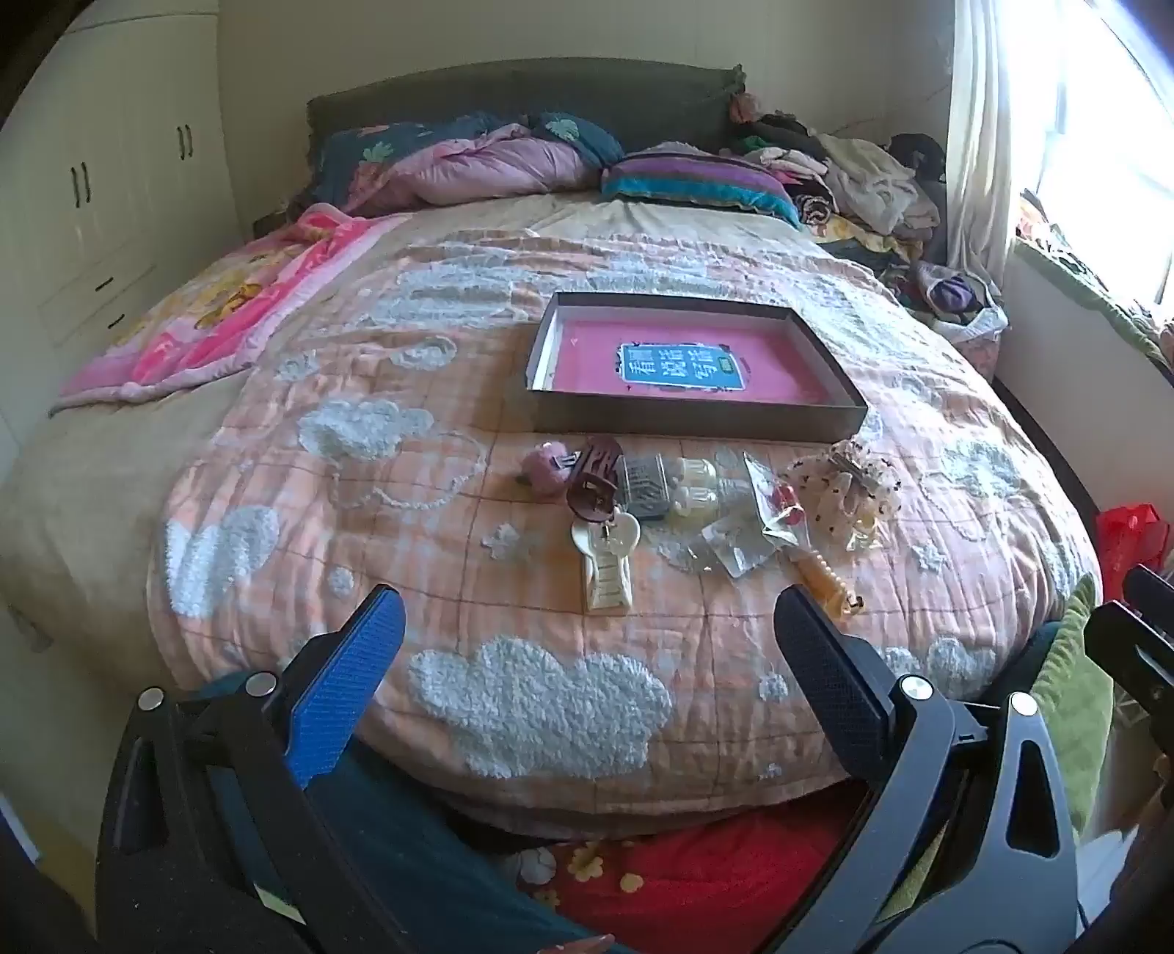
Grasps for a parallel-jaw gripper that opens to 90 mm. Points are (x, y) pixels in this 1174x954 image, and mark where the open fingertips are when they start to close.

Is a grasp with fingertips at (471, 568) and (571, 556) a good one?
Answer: No

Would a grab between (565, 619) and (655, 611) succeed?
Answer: No

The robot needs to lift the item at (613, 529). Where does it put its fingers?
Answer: [[555, 553], [652, 541]]

